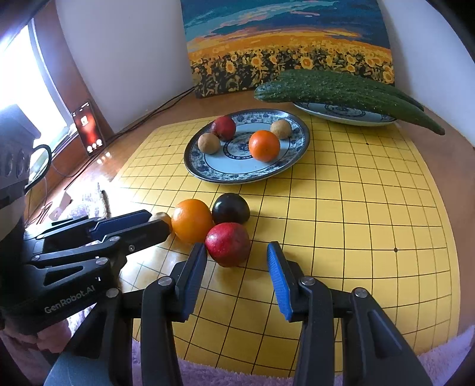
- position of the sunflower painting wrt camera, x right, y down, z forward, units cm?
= 0.5, -34.7, 30.2
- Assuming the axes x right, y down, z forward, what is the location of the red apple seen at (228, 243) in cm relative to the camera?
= -0.6, 2.7, 11.1
